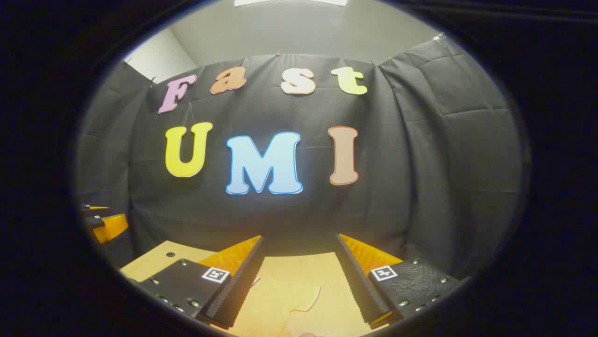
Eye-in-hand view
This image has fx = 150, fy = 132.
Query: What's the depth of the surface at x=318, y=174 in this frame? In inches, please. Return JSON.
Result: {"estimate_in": 26.6}
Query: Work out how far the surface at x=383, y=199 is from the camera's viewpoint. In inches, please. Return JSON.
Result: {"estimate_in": 25.6}
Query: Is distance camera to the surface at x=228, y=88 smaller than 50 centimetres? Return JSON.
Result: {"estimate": false}
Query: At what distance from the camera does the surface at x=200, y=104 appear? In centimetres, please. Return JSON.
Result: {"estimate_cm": 66.3}
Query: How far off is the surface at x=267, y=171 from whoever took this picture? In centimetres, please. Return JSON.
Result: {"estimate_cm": 64.5}
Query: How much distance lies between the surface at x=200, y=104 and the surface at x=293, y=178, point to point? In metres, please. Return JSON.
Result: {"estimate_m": 0.754}
